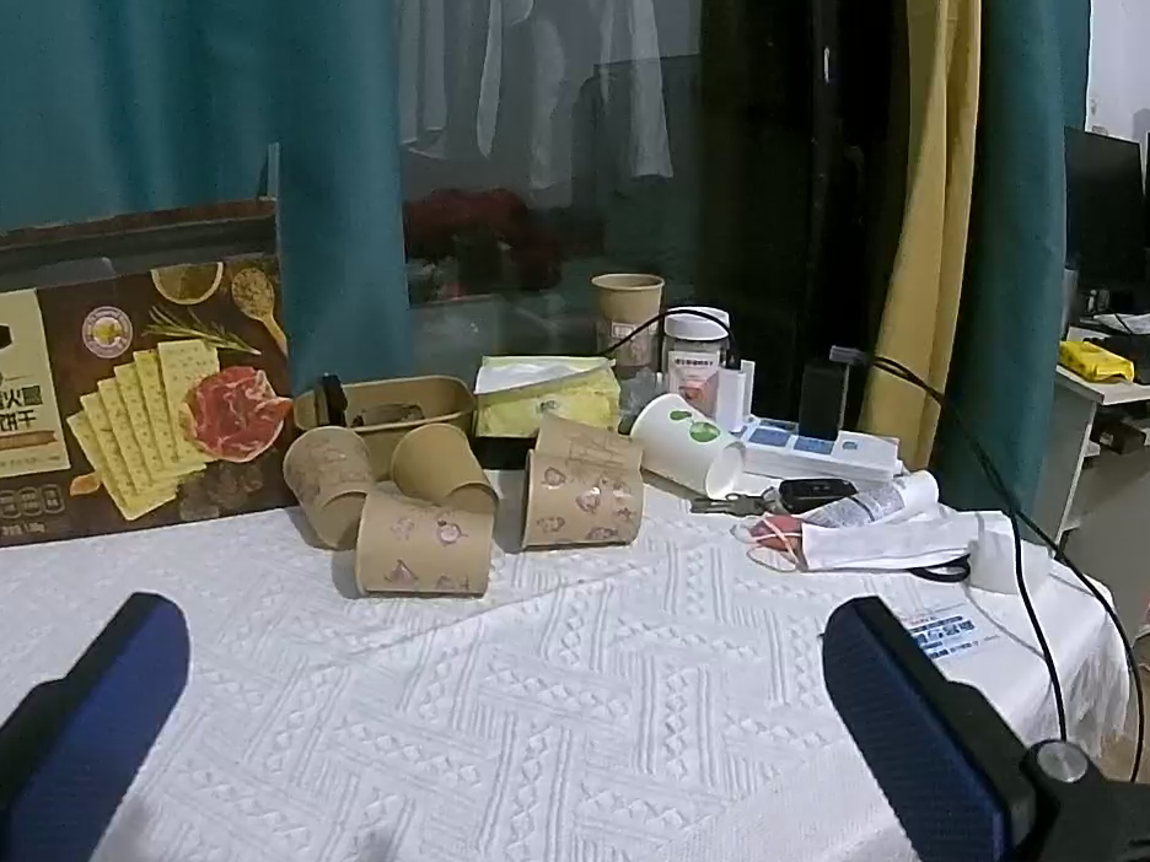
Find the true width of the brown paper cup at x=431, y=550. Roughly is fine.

60 mm

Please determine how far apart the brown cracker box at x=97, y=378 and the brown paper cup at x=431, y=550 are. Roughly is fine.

300 mm

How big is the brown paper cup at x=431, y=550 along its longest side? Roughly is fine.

86 mm

